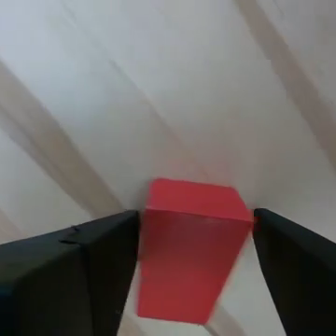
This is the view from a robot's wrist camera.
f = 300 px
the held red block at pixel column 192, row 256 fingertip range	1.5 cm
